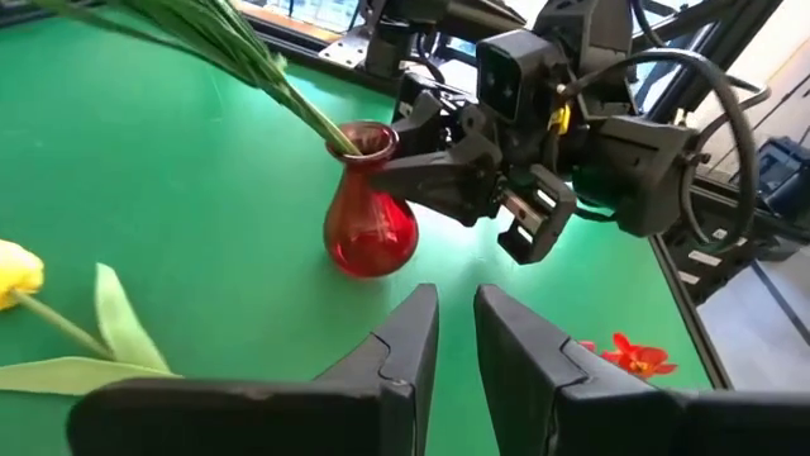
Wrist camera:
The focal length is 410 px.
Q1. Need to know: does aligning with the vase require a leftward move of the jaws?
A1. yes

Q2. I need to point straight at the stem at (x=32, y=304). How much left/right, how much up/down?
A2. 21.6 centimetres left, 5.7 centimetres down

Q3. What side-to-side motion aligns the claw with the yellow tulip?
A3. 21.8 centimetres left

